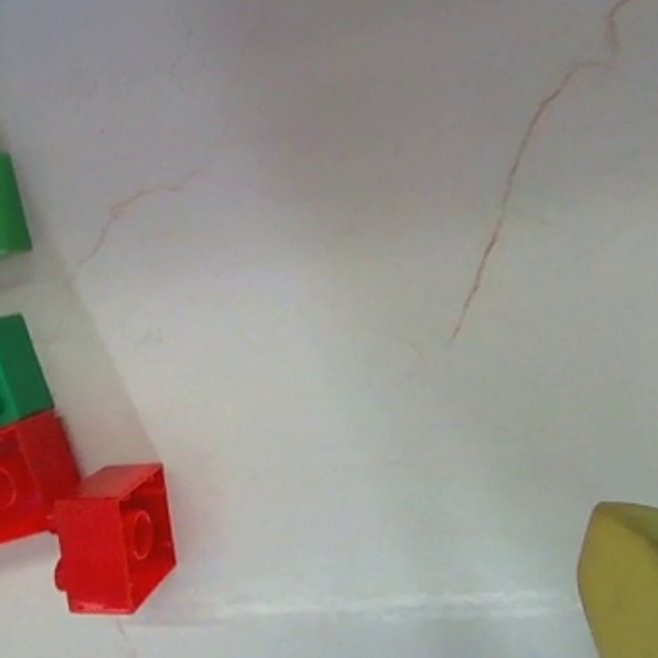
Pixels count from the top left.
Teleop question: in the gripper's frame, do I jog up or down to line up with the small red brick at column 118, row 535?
In gripper coordinates, pointing straight at the small red brick at column 118, row 535 requires the gripper to move down.
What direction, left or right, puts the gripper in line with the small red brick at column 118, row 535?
The small red brick at column 118, row 535 lies to the gripper's left.
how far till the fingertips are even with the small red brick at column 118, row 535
The approach-axis offset between the TCP and the small red brick at column 118, row 535 is 7.8 centimetres.
